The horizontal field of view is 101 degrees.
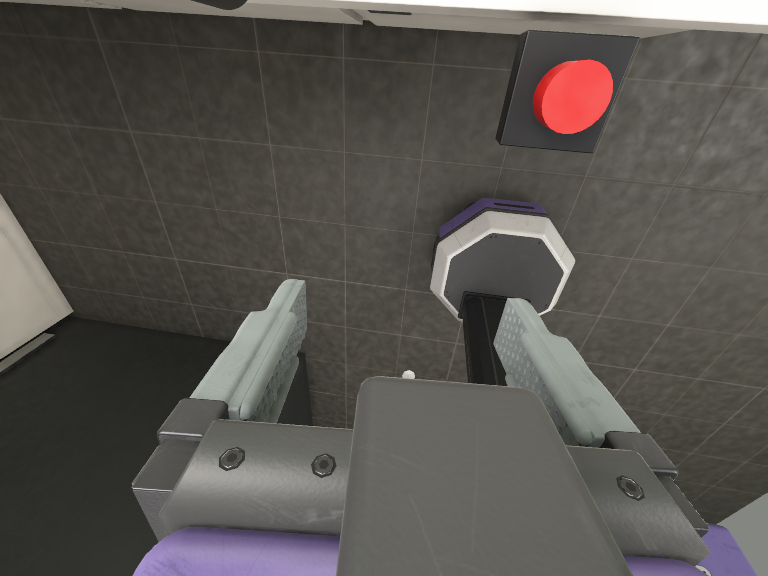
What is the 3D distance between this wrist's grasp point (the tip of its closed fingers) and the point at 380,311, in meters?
1.50

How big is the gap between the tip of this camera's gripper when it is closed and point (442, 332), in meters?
1.56

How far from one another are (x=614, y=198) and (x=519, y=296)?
50.7 cm

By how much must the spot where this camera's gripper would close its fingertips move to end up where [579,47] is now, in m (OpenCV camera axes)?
(0.154, -0.214, 0.111)

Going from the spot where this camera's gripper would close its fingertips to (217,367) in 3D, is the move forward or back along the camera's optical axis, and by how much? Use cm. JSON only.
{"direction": "back", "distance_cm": 6.2}

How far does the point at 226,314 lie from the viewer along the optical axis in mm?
1833

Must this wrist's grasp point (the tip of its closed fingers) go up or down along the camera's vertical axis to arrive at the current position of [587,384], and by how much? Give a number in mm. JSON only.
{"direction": "down", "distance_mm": 18}

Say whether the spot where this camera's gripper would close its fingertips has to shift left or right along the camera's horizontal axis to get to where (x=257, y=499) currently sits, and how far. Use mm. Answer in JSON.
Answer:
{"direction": "left", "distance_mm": 32}

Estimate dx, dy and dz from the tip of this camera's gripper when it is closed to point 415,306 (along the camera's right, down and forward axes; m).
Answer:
(0.148, 0.080, 1.447)

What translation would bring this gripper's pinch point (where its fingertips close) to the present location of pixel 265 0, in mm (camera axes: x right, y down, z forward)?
(-130, -305, 169)

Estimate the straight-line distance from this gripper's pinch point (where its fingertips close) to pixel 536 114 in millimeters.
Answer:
251

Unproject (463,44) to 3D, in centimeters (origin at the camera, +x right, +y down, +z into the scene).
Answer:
(25.0, -76.6, 100.8)

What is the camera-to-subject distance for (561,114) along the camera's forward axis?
0.878 feet

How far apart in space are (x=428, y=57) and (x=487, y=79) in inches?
8.08

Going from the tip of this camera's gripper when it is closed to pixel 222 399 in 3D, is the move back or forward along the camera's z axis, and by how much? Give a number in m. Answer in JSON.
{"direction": "back", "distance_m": 0.072}

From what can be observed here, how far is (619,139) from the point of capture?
1088mm

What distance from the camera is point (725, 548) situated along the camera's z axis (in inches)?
16.91

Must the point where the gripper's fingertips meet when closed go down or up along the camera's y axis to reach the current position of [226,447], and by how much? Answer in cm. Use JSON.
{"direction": "down", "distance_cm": 1.9}

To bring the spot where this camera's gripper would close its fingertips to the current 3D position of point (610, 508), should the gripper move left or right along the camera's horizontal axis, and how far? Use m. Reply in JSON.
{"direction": "right", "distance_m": 0.033}

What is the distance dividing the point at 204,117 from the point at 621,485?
1.56 meters
